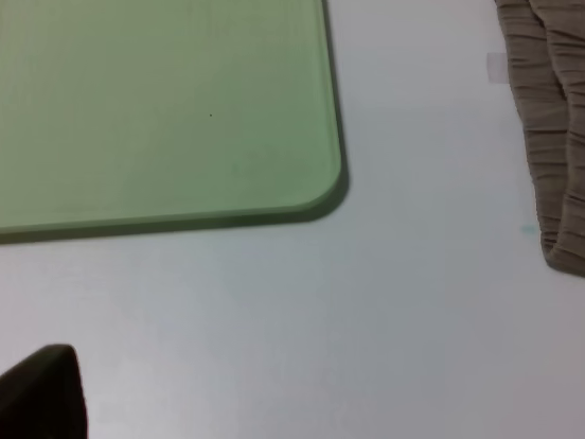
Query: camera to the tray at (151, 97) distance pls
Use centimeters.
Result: The tray at (151, 97) sits about 44.2 centimeters away.
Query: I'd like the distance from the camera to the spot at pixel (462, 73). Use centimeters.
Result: 45.4 centimeters from the camera.
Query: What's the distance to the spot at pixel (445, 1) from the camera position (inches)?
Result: I'd say 19.3 inches.
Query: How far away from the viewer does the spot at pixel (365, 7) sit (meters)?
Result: About 0.489 meters from the camera.
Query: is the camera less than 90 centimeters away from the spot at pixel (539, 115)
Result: yes
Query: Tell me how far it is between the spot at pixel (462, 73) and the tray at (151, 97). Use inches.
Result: Best guess: 8.6 inches.
